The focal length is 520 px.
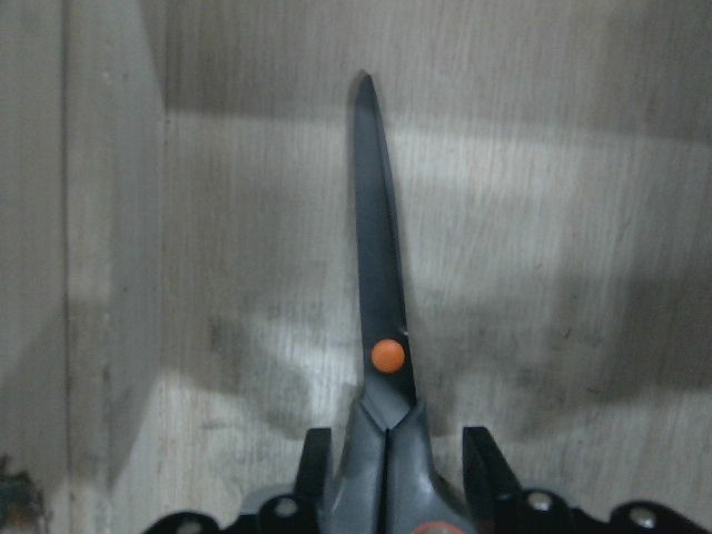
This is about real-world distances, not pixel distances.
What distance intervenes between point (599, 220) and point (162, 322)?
136 millimetres

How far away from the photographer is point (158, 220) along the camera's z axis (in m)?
0.149

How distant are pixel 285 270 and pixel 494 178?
0.223 ft

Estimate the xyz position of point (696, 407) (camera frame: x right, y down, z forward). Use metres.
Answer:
(0.111, 0.045, 0.168)

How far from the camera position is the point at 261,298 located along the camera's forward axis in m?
0.157

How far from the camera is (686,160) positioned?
0.154 m

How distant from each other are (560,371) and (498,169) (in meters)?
0.067

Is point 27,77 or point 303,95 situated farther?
point 303,95

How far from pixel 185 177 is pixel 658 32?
0.143 metres

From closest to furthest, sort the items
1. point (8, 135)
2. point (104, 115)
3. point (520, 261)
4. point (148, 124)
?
1. point (8, 135)
2. point (104, 115)
3. point (148, 124)
4. point (520, 261)

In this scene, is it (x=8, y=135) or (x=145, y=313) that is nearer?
(x=8, y=135)

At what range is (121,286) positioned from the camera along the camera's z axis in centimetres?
12.7

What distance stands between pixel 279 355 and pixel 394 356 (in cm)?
3.6

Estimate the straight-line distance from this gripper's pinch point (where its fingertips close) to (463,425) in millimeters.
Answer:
23

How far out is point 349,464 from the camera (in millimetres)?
153

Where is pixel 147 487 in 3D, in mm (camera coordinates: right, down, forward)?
(-64, 66, 157)

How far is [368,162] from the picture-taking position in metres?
0.149

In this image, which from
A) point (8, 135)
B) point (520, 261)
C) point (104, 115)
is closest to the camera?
point (8, 135)

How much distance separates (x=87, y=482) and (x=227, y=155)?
93 mm

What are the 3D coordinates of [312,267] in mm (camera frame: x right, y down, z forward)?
(-14, 0, 155)

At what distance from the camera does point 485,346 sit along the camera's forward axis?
6.35 inches

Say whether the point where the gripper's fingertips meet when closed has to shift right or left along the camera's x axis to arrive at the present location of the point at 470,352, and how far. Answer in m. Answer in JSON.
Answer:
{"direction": "right", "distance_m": 0.023}

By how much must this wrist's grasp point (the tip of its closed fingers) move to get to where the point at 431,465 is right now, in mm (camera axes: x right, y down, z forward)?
(10, 2, -5)

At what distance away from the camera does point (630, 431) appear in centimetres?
16.8

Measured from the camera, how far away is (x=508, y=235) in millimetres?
155
